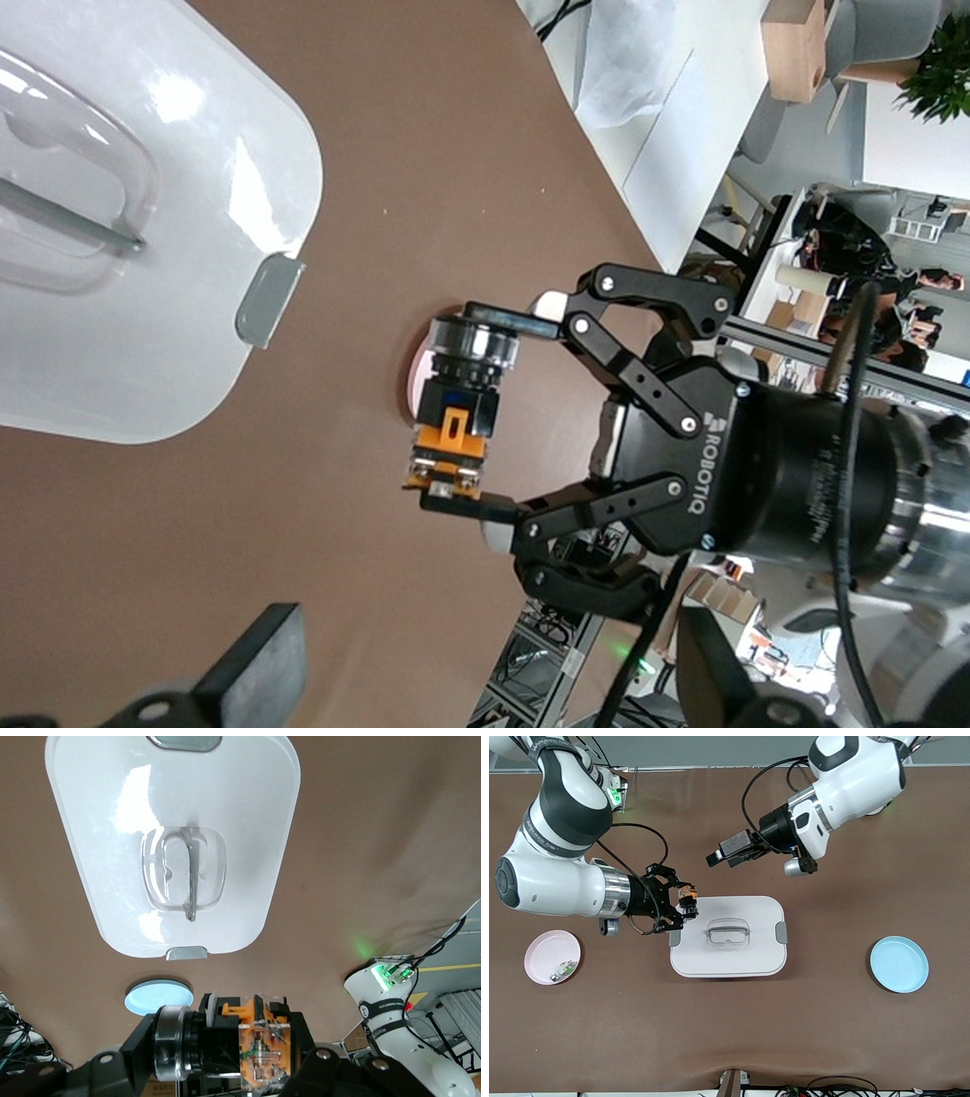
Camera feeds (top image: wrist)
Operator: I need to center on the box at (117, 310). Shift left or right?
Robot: left
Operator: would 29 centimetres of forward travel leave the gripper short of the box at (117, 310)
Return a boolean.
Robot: False
